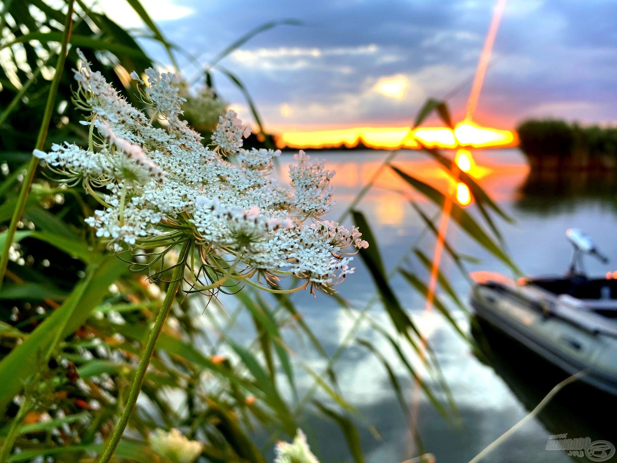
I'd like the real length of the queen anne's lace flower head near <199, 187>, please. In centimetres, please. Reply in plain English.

Somewhere around 9.0 cm.

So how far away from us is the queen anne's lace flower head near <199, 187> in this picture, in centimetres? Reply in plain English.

The depth is 19.5 cm.

